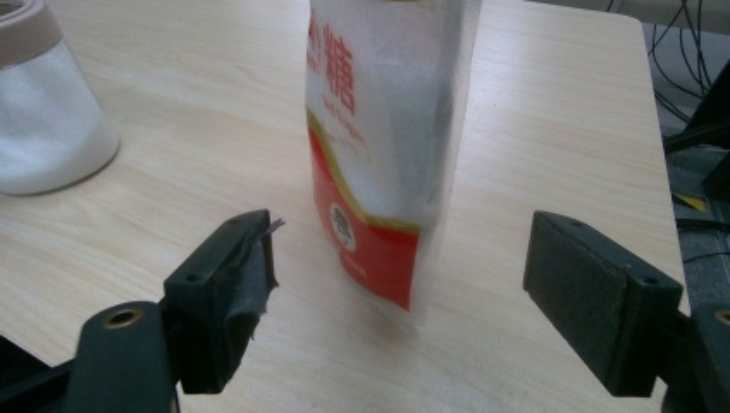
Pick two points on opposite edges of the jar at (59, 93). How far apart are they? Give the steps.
Actual size: about 9.2 cm
Edges: (59, 26), (59, 188)
Apparent size = 188 - 26 = 162 px
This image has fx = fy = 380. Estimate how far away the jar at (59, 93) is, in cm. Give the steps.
Depth = focal length * actual size / apparent size = 380 * 9.2 / 162 = 21.6 cm
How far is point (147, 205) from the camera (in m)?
0.223
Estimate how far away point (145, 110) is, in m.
0.296
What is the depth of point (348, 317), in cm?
17.3
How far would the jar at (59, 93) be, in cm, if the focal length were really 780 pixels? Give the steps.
Depth = focal length * actual size / apparent size = 780 * 9.2 / 162 = 44.3 cm
